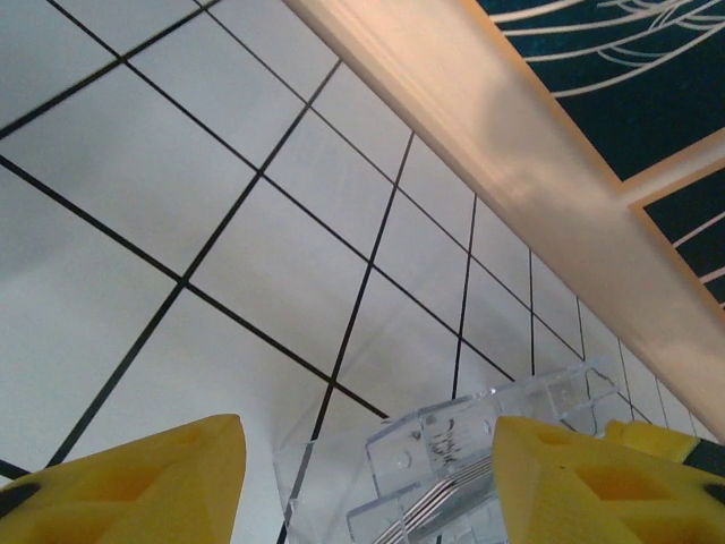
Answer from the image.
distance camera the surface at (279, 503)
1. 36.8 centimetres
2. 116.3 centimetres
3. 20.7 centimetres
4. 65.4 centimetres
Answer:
3.
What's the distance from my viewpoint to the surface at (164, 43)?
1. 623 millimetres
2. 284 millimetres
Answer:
2.
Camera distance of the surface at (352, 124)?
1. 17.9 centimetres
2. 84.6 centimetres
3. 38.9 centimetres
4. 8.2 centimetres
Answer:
3.
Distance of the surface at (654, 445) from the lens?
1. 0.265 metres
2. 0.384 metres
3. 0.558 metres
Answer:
1.
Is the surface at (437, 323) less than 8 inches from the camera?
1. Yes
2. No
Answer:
2.
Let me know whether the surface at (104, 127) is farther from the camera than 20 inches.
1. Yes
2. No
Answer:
2.
